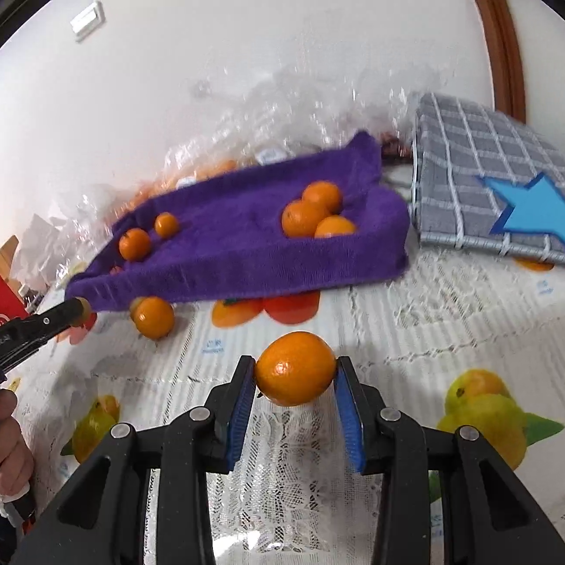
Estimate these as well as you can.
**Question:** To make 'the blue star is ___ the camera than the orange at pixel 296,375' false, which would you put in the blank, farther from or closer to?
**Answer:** closer to

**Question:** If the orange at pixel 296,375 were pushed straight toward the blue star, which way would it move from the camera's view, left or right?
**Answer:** right

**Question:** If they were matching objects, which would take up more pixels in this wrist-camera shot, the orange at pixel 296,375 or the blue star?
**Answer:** the orange

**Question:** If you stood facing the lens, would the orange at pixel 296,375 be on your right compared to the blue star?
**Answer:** yes

